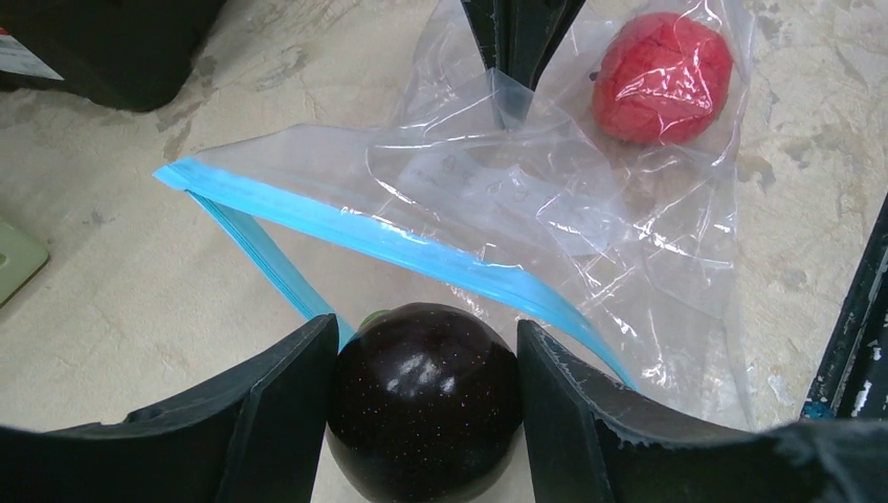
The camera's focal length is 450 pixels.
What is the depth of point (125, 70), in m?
0.275
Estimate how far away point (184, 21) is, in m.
0.306
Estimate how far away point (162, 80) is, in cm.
29.6
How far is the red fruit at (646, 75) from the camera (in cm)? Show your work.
Actual span ≈ 6.1 cm
Endpoints: (601, 68), (726, 90)
Span in the image = √((726 − 601)² + (90 − 68)²) = 127 px
Distance from the camera = focal length × actual span / span in the image = 450 × 6.1 / 127 = 21.6 cm
